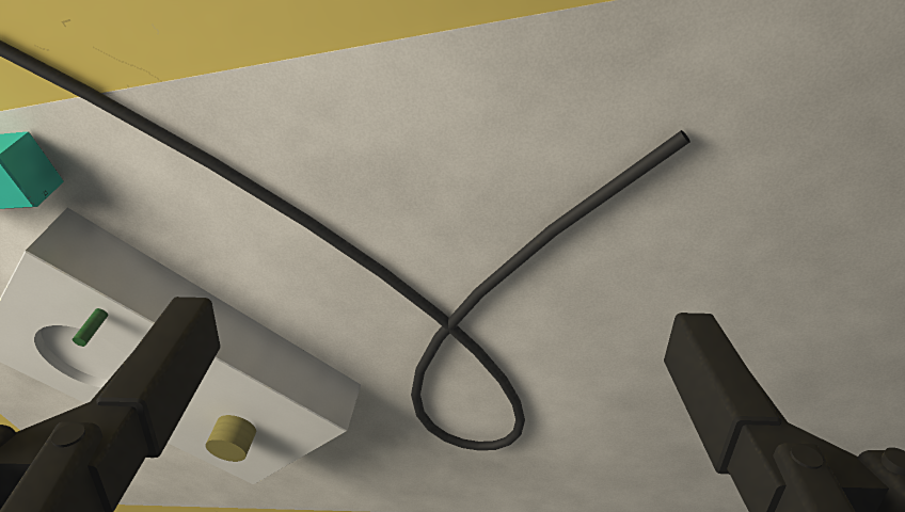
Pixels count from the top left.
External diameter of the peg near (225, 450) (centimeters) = 1.9
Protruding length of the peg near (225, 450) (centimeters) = 1.3
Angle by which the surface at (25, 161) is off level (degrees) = 90
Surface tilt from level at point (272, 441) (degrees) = 0
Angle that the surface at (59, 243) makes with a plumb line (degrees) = 0
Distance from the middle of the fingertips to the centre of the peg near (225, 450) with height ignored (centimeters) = 19.0
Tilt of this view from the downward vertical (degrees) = 43
